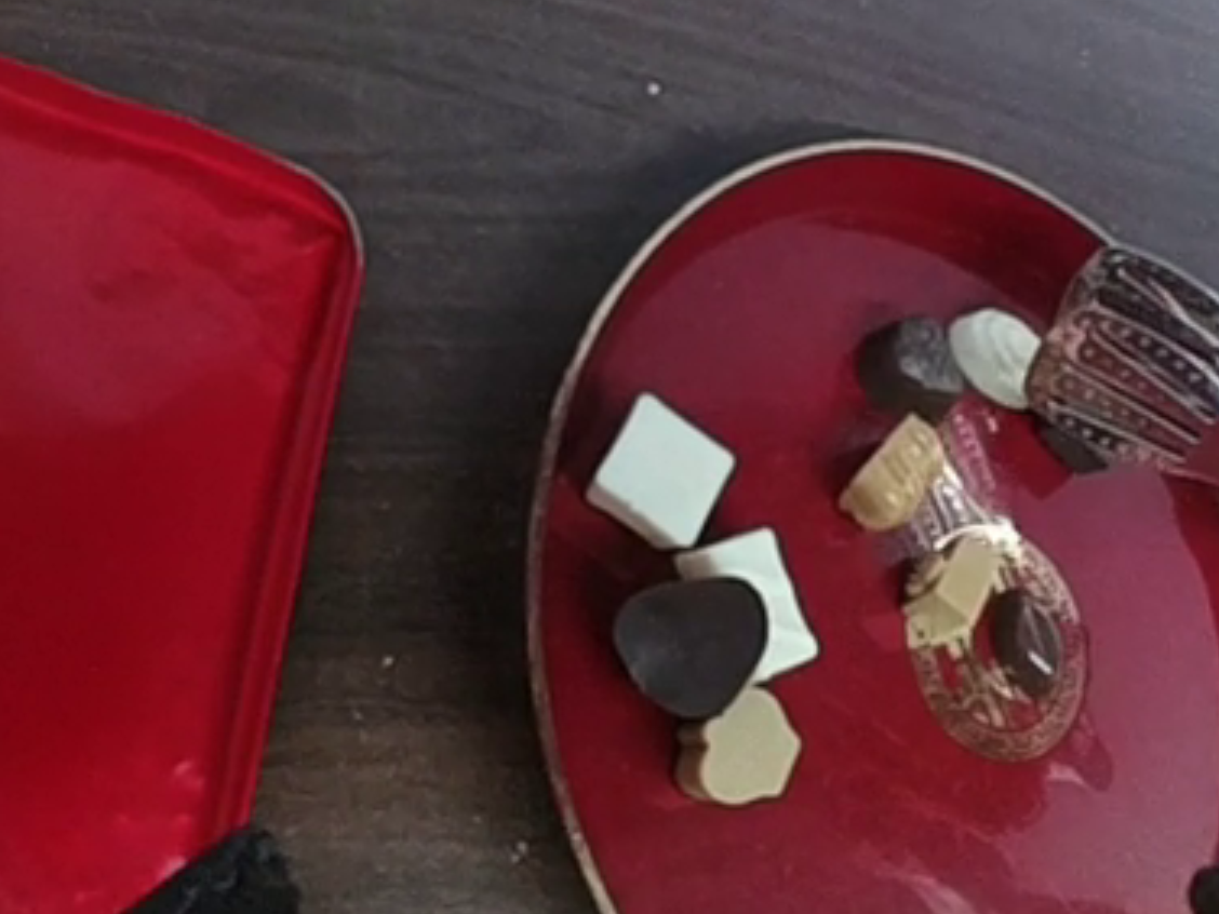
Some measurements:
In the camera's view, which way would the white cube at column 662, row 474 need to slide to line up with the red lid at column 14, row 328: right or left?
left
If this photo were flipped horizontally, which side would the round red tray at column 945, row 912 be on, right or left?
left
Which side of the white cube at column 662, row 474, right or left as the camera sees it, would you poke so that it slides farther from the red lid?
left
